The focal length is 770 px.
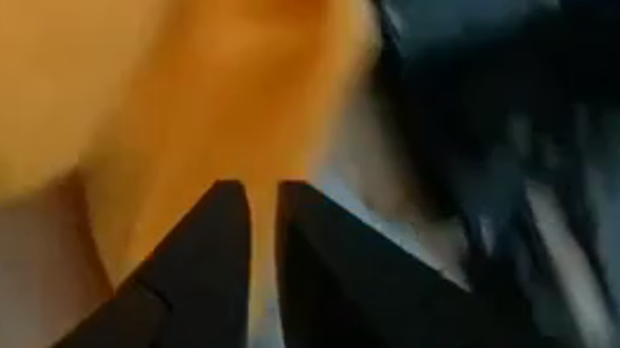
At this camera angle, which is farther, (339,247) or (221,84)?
(221,84)

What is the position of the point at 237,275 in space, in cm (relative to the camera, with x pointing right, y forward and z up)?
(-0.7, 7.6, -1.0)

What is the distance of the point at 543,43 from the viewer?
13.44 inches

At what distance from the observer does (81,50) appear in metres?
0.15

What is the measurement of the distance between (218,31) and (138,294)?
0.14 m

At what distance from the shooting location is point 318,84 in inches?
8.00

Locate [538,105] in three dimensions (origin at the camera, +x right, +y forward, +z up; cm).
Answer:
(9.8, 35.2, 3.1)

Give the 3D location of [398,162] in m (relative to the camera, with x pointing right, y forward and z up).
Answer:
(0.041, 0.377, 0.007)

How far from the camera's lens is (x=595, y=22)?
0.33 m

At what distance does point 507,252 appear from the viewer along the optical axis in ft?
1.32

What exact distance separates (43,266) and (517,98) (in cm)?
23.4

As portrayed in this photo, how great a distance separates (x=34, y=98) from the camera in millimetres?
146

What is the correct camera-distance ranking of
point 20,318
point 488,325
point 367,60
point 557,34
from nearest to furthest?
point 488,325, point 20,318, point 557,34, point 367,60

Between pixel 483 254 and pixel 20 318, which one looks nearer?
pixel 20 318

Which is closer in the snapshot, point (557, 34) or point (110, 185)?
point (110, 185)

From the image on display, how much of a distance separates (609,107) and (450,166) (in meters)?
0.07

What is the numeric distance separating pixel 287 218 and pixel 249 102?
109 mm

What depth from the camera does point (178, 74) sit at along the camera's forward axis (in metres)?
0.19

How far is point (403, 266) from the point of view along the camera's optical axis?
0.08m

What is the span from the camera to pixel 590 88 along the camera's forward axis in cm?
33.9

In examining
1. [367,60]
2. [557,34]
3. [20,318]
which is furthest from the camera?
[367,60]

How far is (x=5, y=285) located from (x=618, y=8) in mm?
261

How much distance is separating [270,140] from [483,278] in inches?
8.98
